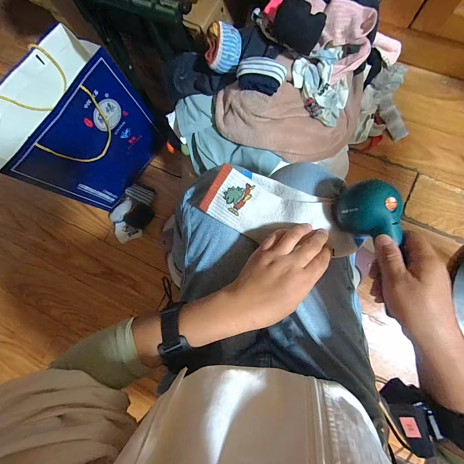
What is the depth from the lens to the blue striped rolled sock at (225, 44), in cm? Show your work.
Edge pixels: (222, 21), (222, 74)
Real size across the line of sight ≈ 10.3 cm
Size in the image = 74 − 21 = 53 px
Focal length ≈ 240 px
Depth = focal length × real size ÷ size in the image = 240 × 10.3 ÷ 53 = 46.6 cm
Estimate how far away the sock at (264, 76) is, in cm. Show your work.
Edge pixels: (235, 75), (286, 75)
Real size across the line of sight ≈ 9.6 cm
Size in the image = 286 − 235 = 51 px
Depth = focal length × real size ÷ size in the image = 240 × 9.6 ÷ 51 = 45.2 cm
